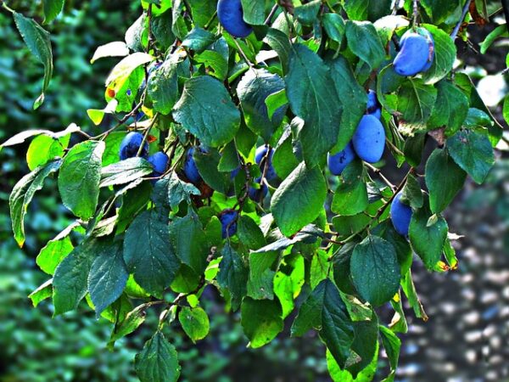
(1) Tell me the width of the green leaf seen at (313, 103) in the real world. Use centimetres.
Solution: Roughly 3.8cm.
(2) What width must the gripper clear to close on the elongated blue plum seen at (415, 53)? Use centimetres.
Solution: Roughly 2.8cm.
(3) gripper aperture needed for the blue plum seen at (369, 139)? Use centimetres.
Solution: Roughly 2.8cm.
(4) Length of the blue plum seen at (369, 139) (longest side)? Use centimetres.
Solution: Roughly 4.1cm.
